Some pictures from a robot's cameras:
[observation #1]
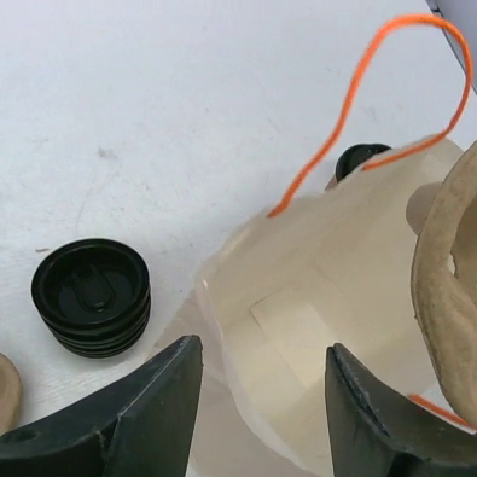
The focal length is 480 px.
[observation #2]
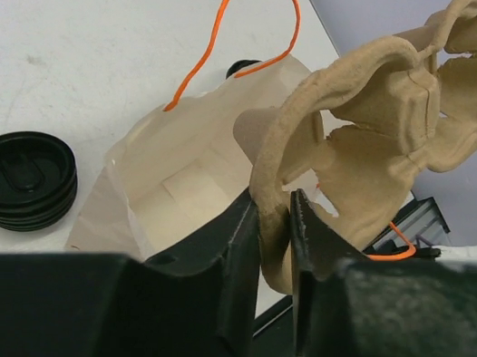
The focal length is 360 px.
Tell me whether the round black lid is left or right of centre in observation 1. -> right
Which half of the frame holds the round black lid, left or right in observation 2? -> left
